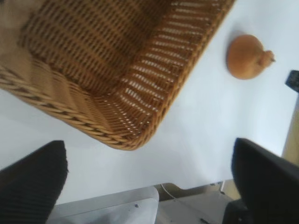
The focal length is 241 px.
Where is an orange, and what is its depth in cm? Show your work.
Pixel: (247, 57)
Opposite edges: (230, 42), (261, 72)
Span in pixels = sqrt((261 - 230)^2 + (72 - 42)^2) = 43 px
True span ≈ 8.5 cm
Distance from the camera = focal length * true span / span in pixels = 241 * 8.5 / 43 = 47.6 cm
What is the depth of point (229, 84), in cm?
50.6
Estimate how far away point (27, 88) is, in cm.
19.0
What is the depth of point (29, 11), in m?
0.250
